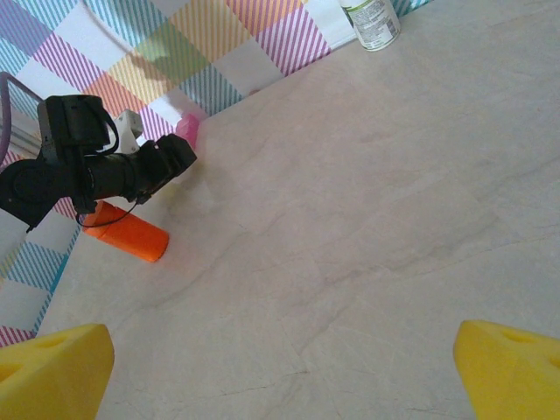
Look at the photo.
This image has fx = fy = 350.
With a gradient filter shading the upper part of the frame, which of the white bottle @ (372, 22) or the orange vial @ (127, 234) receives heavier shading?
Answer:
the white bottle
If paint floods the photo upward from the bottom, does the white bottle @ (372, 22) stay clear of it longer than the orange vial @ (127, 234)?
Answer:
yes
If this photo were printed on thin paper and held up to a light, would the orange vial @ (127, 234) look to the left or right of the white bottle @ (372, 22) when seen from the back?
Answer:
right
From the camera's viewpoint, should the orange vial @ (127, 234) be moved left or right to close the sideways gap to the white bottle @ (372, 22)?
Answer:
right
